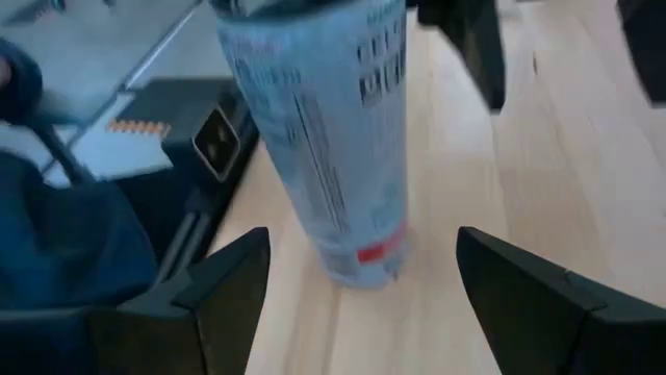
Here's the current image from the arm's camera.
* **wrist-cam TCP alignment to the canned beverage:** left by 1.4 cm, up by 5.7 cm
* **camera depth of the canned beverage:** 8.4 cm
